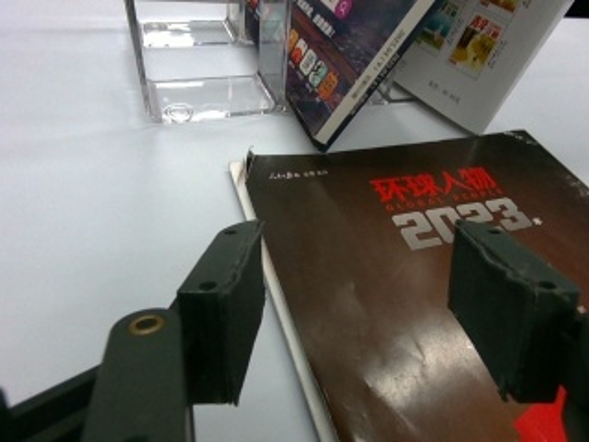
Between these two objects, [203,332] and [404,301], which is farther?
[404,301]

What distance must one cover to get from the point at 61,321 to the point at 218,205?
80 mm

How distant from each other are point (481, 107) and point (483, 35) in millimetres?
44

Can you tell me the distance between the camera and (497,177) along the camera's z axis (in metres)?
0.232

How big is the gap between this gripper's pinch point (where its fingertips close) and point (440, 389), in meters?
0.070

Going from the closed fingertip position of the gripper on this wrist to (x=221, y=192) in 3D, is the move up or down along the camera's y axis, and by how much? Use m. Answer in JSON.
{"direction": "up", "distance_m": 0.021}

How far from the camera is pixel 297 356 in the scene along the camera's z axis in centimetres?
14.4

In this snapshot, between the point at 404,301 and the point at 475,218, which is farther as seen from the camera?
the point at 475,218

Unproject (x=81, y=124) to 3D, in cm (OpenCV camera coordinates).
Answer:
(-11.7, -5.4, 22.9)

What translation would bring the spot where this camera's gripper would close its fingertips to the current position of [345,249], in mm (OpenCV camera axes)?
(4, 6, 68)

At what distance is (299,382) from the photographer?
0.140 meters

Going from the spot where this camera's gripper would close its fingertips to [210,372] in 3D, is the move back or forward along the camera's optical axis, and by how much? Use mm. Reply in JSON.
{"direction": "back", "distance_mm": 37}

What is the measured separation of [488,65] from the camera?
242 mm

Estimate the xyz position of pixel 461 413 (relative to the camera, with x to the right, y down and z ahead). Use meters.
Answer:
(0.058, 0.067, 0.134)

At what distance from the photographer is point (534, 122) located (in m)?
0.293

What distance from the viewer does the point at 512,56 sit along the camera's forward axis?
9.09 inches

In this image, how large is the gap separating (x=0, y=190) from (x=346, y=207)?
158 millimetres

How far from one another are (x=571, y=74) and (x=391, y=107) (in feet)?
0.773

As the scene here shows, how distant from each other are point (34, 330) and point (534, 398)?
15.4 cm

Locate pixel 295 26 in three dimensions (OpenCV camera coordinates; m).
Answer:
(0.001, -0.122, 0.250)

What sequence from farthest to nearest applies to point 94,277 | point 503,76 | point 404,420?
point 503,76
point 94,277
point 404,420

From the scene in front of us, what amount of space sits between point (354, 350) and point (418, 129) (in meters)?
0.173

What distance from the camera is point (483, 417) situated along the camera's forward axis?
0.134 m

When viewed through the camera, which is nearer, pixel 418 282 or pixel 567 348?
pixel 567 348

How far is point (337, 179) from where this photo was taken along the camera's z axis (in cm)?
21.3

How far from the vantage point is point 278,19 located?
227 mm

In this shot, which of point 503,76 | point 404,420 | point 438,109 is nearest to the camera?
point 404,420
